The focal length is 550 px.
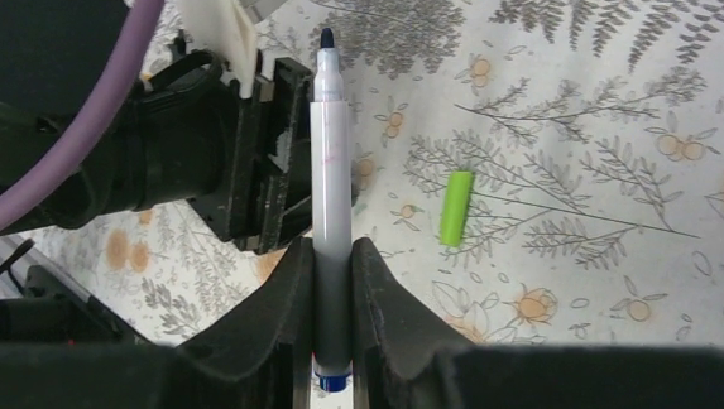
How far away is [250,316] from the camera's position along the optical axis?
0.089 meters

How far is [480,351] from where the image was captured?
0.035 meters

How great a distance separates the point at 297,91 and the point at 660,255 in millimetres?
180

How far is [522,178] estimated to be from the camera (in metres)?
0.293

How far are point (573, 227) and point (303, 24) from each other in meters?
0.239

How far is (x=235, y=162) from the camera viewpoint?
0.247 m

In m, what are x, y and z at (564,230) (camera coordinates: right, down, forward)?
(0.101, 0.013, 0.278)

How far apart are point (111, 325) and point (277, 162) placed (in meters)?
0.336

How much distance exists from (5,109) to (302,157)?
6.26 inches

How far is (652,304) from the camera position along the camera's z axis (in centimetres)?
25.4

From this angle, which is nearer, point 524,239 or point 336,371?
point 336,371

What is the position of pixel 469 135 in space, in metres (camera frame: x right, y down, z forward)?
(0.061, -0.039, 0.312)

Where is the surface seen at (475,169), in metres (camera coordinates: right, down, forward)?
(0.063, -0.020, 0.309)

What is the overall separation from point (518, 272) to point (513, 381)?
0.268m

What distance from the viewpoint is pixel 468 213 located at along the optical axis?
1.013 ft

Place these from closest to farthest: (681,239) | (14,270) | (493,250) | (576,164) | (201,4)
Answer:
(201,4) < (681,239) < (576,164) < (493,250) < (14,270)

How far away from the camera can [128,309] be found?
1.632 feet

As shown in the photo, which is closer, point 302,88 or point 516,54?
point 302,88

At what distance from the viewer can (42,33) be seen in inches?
5.98

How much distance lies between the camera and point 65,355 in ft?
0.110

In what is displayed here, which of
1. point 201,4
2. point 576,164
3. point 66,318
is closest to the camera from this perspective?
point 201,4

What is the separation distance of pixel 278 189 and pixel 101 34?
0.122 meters

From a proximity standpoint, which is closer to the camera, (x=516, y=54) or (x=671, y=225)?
(x=671, y=225)
